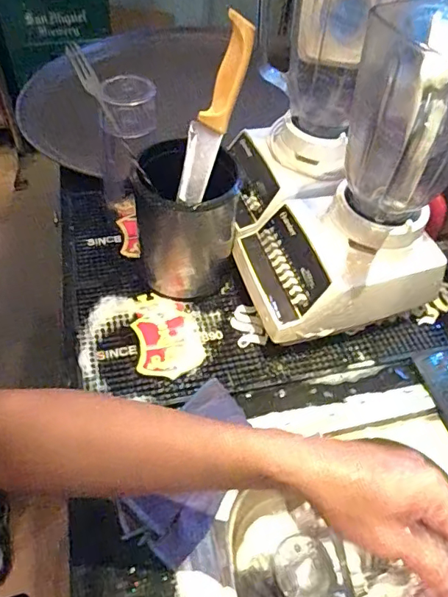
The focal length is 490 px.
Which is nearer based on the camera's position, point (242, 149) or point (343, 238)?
point (343, 238)

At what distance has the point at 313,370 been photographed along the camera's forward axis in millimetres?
602

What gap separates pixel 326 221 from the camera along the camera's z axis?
0.597 metres

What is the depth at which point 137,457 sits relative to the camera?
0.342 m

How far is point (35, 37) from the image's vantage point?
7.192 feet

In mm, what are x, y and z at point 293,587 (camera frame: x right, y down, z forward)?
(75, 316, 568)

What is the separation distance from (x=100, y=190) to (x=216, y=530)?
0.519 meters

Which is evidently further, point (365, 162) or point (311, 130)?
point (311, 130)

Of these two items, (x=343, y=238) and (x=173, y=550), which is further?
(x=343, y=238)

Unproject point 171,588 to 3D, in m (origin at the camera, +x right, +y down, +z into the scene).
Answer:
(-0.049, 0.260, 0.460)

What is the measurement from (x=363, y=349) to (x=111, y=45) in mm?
949

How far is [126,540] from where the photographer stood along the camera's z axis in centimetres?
47.6

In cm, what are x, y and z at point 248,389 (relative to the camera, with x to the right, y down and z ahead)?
(2.8, 10.5, 58.1)

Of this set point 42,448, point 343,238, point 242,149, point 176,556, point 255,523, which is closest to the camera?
point 42,448

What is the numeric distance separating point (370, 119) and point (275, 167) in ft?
0.719

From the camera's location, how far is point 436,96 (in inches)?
14.84

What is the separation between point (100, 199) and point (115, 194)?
26 millimetres

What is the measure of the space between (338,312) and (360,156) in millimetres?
176

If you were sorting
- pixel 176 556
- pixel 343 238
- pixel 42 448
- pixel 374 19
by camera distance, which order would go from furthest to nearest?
pixel 343 238
pixel 176 556
pixel 374 19
pixel 42 448

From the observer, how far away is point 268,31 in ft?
1.787

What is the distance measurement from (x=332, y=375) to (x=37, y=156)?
2.542m

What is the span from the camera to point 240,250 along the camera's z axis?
0.653 m

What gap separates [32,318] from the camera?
79.63 inches
